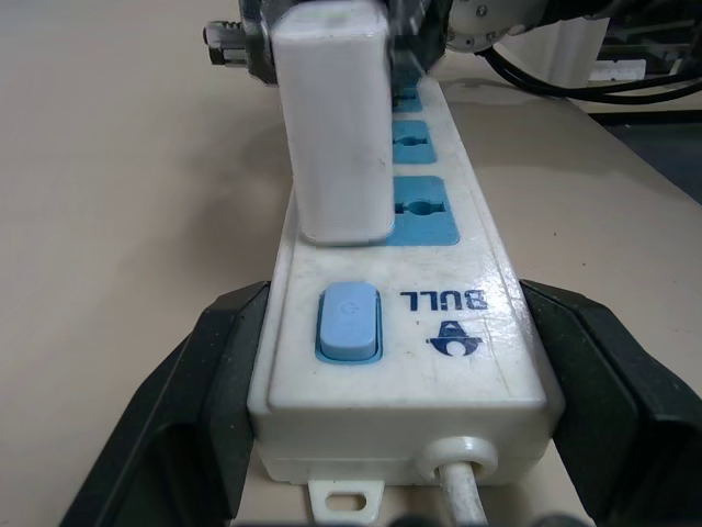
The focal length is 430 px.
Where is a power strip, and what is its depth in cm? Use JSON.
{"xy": [403, 328], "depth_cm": 8.7}
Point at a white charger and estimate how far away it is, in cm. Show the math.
Pixel: (332, 132)
Edges: (285, 124), (391, 119)
Apparent size = sqrt((391 - 285)^2 + (124 - 119)^2) = 106 px
True size ≈ 2.1 cm
Depth = focal length * true size / apparent size = 430 * 2.1 / 106 = 8.5 cm
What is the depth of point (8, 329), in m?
0.122
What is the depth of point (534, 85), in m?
0.261
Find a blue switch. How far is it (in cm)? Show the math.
Pixel: (347, 322)
Edges: (317, 322), (380, 322)
Apparent size = 380 - 317 = 63 px
True size ≈ 1.2 cm
Depth = focal length * true size / apparent size = 430 * 1.2 / 63 = 8.2 cm
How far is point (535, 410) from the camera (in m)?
0.074
